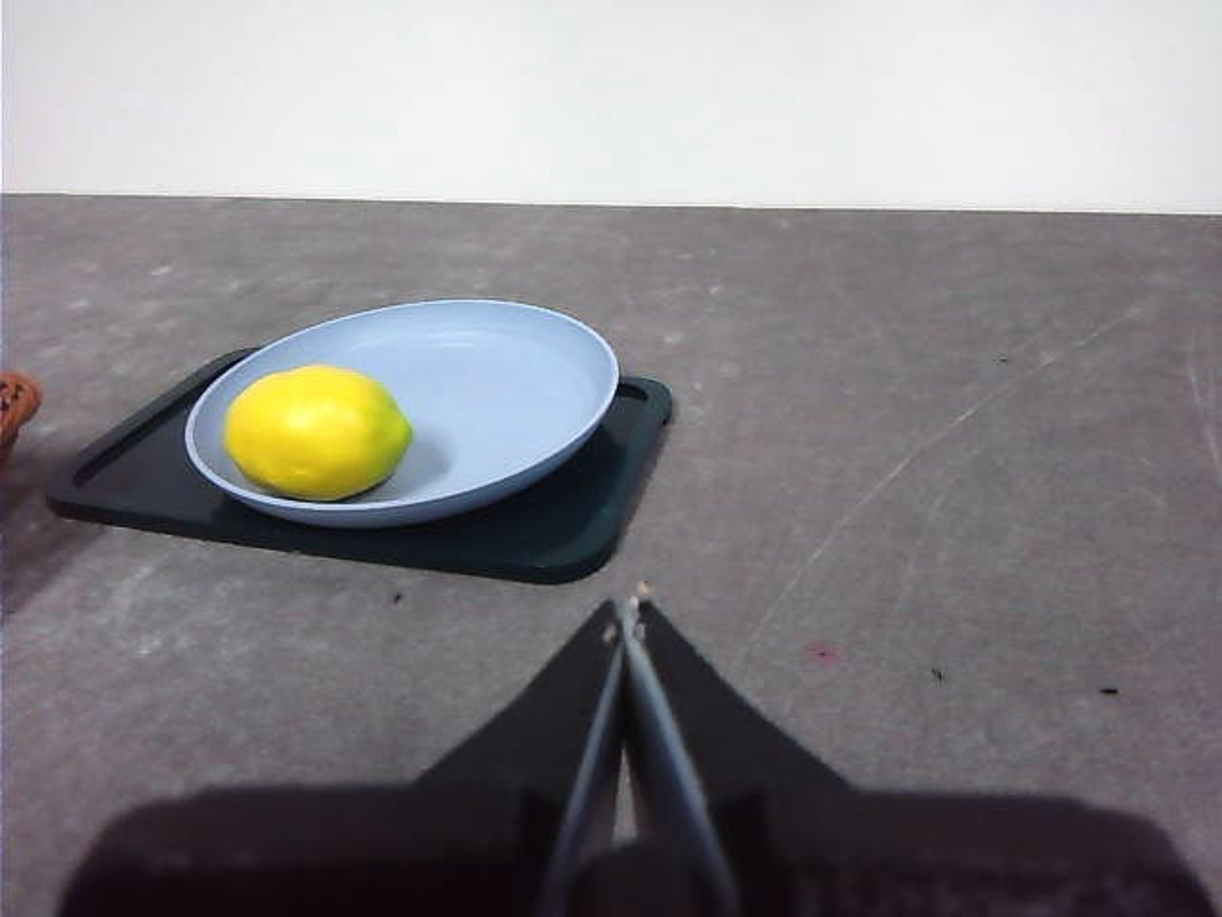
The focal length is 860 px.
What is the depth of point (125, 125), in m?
0.807
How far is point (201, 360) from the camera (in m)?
0.515
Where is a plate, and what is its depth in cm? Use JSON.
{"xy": [503, 386], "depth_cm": 44.6}
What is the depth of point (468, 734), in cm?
27.4
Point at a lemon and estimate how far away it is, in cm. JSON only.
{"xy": [312, 430], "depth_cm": 34.1}
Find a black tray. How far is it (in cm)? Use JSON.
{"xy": [554, 533], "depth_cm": 35.2}
